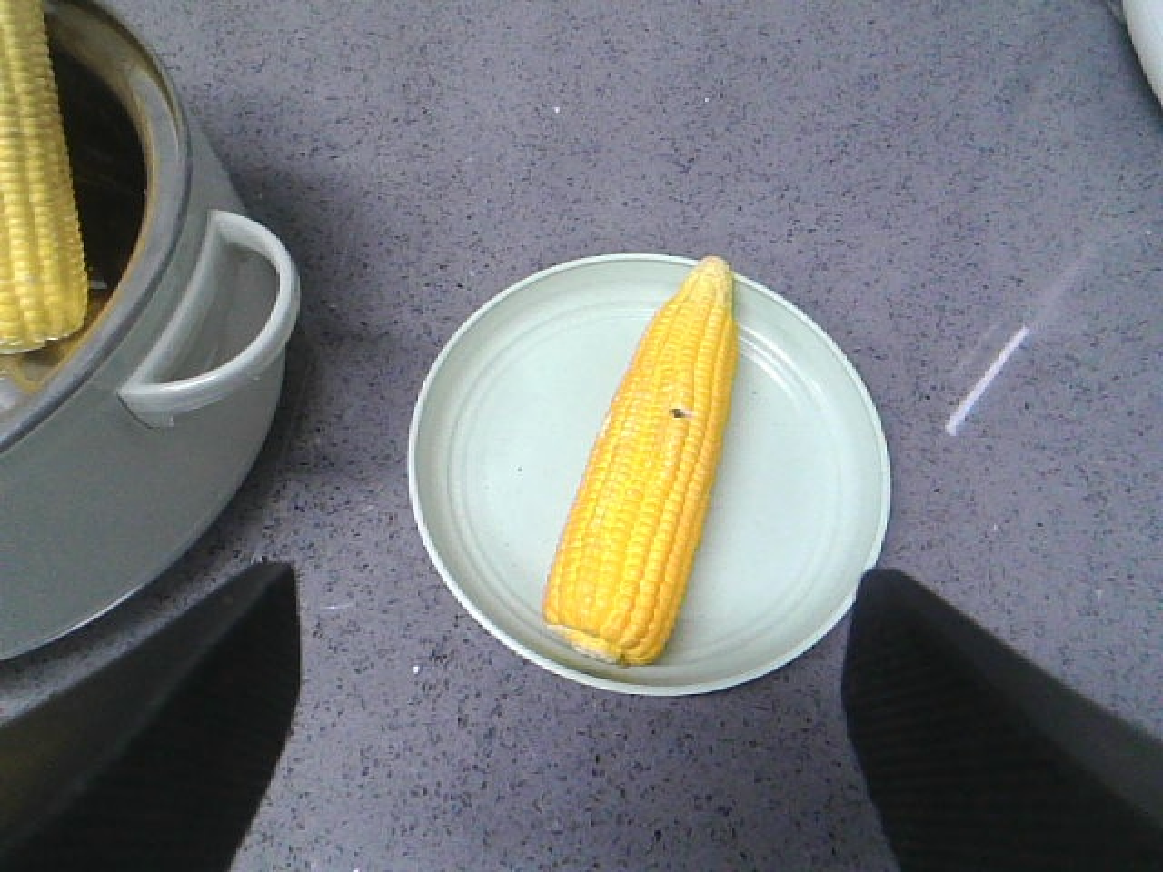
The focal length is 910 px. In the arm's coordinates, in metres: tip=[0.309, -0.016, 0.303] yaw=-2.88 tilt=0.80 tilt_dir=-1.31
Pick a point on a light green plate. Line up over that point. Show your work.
Light green plate: at (518, 389)
Going straight down, the gripper lands at: (561, 761)
Error right in the image ≈ -0.023 m
Error up in the image ≈ 0.151 m
Image right, in the arm's axes = (cos(yaw), sin(yaw)) = (cos(-2.88), sin(-2.88)) = (-0.966, -0.259)
Image up, in the arm's axes = (-sin(yaw), cos(yaw)) = (0.259, -0.966)
Move = error right × image right + error up × image up = -0.023 × (-0.966, -0.259) + 0.151 × (0.259, -0.966) = (0.061, -0.140) m
Goal = tip + move = (0.309, -0.016) + (0.061, -0.140) = (0.370, -0.156) m
Distance to move = √(0.061² + (-0.140)²) = 0.153 m
Lined up before the move (within 0.02 m)? 0.153 ≥ 0.02, so no
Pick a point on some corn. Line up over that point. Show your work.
Corn: at (631, 535)
Going straight down, the gripper lands at: (561, 761)
Error right in the image ≈ 0.023 m
Error up in the image ≈ 0.074 m
Image right, in the arm's axes = (cos(yaw), sin(yaw)) = (cos(-2.88), sin(-2.88)) = (-0.966, -0.259)
Image up, in the arm's axes = (-sin(yaw), cos(yaw)) = (0.259, -0.966)
Move = error right × image right + error up × image up = 0.023 × (-0.966, -0.259) + 0.074 × (0.259, -0.966) = (-0.003, -0.077) m
Goal = tip + move = (0.309, -0.016) + (-0.003, -0.077) = (0.306, -0.093) m
Distance to move = √((-0.003)² + (-0.077)²) = 0.077 m
Lined up before the move (within 0.02 m)? 0.077 ≥ 0.02, so no
